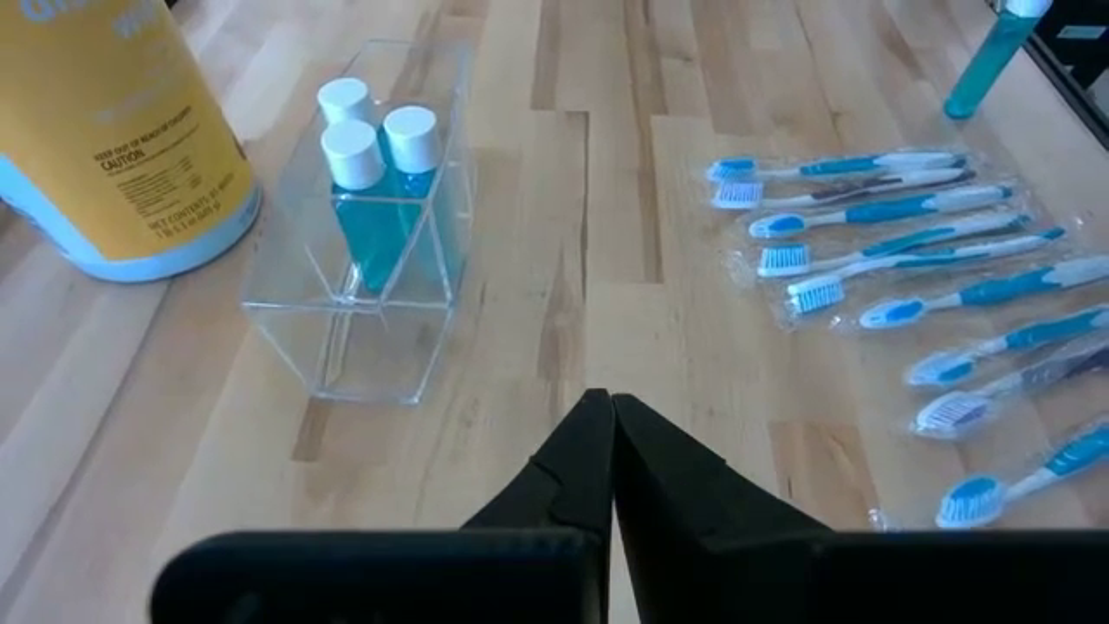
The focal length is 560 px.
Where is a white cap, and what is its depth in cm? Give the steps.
Location: (409, 122)
Edge pixels: (390, 143), (437, 135)
Span in the image = sqrt((437 - 390)^2 + (143 - 135)^2) = 48 px
Real span: about 2.0 cm
Distance = focal length * real span / span in the image = 560 * 2.0 / 48 = 23.3 cm
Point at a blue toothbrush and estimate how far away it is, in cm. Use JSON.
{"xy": [976, 501], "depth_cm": 23.4}
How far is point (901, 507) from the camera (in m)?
0.245
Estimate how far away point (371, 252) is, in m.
0.272
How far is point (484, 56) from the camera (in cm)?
44.2
